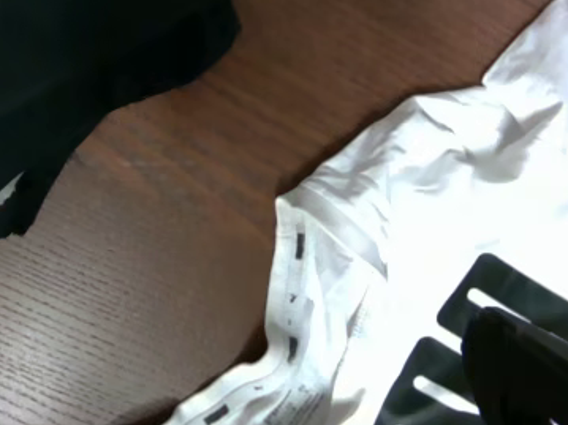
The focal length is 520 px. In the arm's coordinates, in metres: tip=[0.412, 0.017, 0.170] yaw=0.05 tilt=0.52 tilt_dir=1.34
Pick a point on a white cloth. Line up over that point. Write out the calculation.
White cloth: pixel (549, 168)
Going straight down, the gripper lands at: (170, 231)
Error right in the image: about 0.217 m
Error up in the image: about 0.036 m
Image right, in the arm's axes = (cos(yaw), sin(yaw)) = (cos(0.05), sin(0.05)) = (0.999, 0.050)
Image up, in the arm's axes = (-sin(yaw), cos(yaw)) = (-0.050, 0.999)
Move = error right * image right + error up * image up = 0.217 * (0.999, 0.050) + 0.036 * (-0.050, 0.999) = (0.215, 0.047) m
Target = tip + move = (0.412, 0.017) + (0.215, 0.047) = (0.627, 0.064) m
Length of the move = sqrt(0.215^2 + 0.047^2) = 0.220 m
Lined up before the move (within 0.02 m)? 0.220 >= 0.02, so no
